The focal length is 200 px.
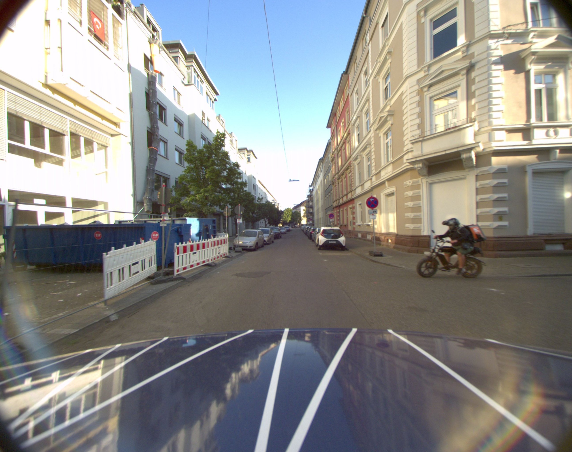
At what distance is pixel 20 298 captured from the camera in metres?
5.15

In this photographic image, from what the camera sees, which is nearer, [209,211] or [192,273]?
[192,273]

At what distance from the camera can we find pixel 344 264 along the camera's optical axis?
349 inches

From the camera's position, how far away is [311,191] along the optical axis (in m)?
77.5

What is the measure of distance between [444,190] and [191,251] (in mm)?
10827

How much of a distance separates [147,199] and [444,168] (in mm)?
17022

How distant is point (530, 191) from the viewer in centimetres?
760

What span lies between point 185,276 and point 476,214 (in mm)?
11421

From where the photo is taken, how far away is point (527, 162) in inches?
300

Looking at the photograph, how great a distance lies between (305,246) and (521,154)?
12.5m

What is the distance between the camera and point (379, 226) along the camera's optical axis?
1373cm

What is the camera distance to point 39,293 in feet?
18.2

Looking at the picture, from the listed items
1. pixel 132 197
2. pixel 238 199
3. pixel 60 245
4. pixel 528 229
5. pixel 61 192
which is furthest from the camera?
pixel 238 199

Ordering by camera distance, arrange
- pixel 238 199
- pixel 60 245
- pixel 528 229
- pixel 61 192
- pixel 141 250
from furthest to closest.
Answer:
1. pixel 238 199
2. pixel 61 192
3. pixel 528 229
4. pixel 60 245
5. pixel 141 250

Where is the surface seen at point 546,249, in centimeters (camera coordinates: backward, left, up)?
(-765, -985, -82)

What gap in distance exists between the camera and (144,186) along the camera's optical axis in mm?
14418

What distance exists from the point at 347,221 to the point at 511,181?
1588 centimetres

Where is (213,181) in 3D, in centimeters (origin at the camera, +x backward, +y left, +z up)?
(-1398, 513, 322)

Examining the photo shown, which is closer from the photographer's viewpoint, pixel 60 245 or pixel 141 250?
pixel 141 250

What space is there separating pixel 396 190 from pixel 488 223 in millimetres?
4280

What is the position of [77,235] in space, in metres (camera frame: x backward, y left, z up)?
(-6.98, 7.29, -0.24)

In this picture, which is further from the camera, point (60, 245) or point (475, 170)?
point (475, 170)

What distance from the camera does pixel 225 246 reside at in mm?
10214
